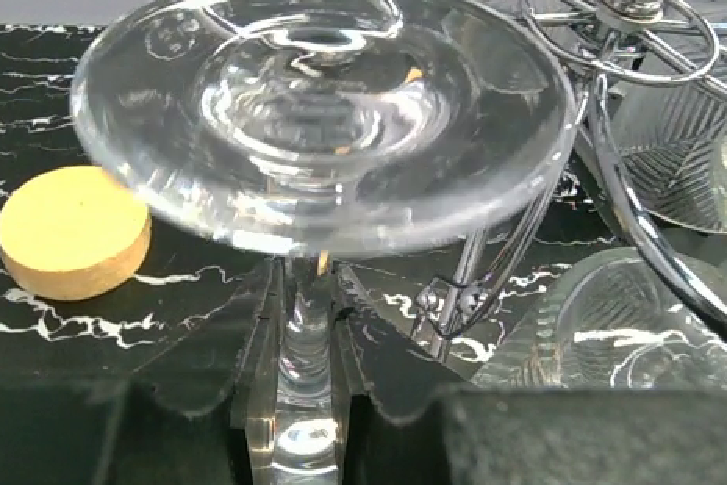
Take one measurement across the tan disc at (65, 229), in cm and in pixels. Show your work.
True size ≈ 10.5 cm
Endpoints: (23, 186), (120, 284)
Size in pixels = √((120 - 23)² + (284 - 186)²) = 138 px
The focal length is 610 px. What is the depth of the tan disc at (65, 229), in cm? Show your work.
Distance from the camera = focal length · true size / size in pixels = 610 · 10.5 / 138 = 46.4 cm
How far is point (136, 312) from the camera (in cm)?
44.7
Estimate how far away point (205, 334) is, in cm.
9.7
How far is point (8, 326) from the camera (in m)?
0.425
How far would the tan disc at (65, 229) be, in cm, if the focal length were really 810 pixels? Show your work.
Distance from the camera = focal length · true size / size in pixels = 810 · 10.5 / 138 = 61.6 cm
